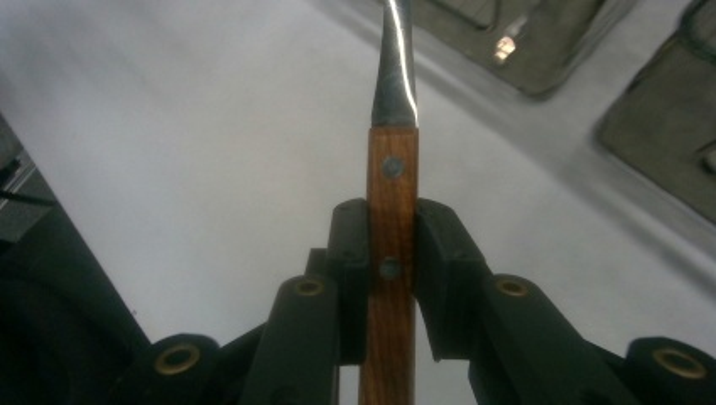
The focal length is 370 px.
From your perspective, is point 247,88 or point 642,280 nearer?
point 642,280

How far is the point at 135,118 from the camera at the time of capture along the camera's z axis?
249 millimetres

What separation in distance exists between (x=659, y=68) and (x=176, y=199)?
24.1cm

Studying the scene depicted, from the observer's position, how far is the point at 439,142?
19.4 centimetres

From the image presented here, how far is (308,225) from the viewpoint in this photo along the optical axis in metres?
0.202

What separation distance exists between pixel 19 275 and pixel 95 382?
13.6cm

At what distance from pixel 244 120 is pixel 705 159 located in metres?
0.221

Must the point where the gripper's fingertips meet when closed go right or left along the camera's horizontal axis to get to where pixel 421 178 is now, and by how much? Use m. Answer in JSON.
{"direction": "right", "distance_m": 0.025}

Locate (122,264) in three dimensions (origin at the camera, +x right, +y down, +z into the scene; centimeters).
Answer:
(-14.6, 3.8, 22.7)

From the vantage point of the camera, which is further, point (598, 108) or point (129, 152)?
point (129, 152)

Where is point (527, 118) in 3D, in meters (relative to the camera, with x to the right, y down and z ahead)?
(0.086, -0.043, 0.186)

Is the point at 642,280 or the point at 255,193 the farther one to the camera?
the point at 255,193

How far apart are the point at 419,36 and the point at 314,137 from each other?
0.083 m

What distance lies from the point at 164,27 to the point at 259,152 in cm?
13.1

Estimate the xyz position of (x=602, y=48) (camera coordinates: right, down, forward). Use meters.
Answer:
(0.123, -0.078, 0.184)

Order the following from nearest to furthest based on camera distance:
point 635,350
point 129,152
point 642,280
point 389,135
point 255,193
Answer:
point 635,350, point 389,135, point 642,280, point 255,193, point 129,152

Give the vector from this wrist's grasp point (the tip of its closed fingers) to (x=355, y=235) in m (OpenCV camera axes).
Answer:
(-0.009, 0.000, -0.034)

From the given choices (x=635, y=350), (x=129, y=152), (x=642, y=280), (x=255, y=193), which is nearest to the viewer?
(x=635, y=350)

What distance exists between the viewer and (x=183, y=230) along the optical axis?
22.1 cm

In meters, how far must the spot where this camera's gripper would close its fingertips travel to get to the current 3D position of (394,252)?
0.027

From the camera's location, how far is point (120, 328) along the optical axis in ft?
0.793

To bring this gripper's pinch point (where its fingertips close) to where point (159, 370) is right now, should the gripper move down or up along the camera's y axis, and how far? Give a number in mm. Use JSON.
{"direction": "down", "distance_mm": 18}

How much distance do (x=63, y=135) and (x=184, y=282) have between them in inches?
6.08

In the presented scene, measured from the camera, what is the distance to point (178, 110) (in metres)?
0.242

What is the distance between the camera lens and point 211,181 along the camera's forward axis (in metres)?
0.224

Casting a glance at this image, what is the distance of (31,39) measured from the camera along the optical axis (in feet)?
0.959

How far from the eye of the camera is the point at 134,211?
233 mm
